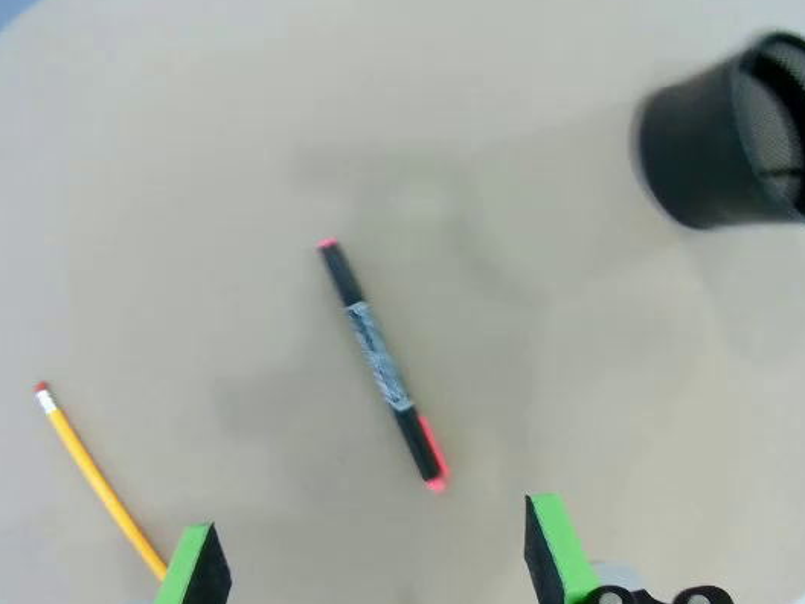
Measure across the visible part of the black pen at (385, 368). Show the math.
Physical size ≈ 13.9 cm
Edges: (323, 241), (444, 489)
Size in the image = √((444 - 323)² + (489 - 241)²) = 276 px
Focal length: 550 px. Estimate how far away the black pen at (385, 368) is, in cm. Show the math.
Depth = focal length × physical size / size in the image = 550 × 13.9 / 276 = 27.7 cm
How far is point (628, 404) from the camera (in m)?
0.277
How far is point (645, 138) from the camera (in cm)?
24.1
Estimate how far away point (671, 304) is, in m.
0.267
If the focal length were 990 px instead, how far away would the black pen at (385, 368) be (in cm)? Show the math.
Depth = focal length × physical size / size in the image = 990 × 13.9 / 276 = 49.9 cm
